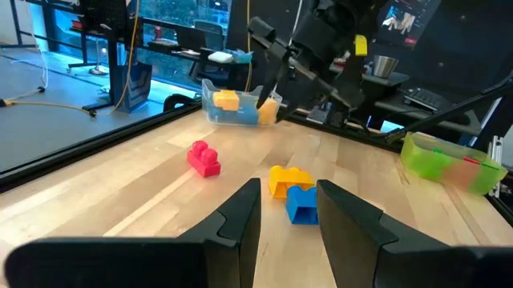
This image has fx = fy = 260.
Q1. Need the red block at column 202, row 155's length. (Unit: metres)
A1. 0.065 meters.

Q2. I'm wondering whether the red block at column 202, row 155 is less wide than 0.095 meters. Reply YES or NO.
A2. YES.

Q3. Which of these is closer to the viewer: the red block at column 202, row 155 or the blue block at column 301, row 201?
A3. The blue block.

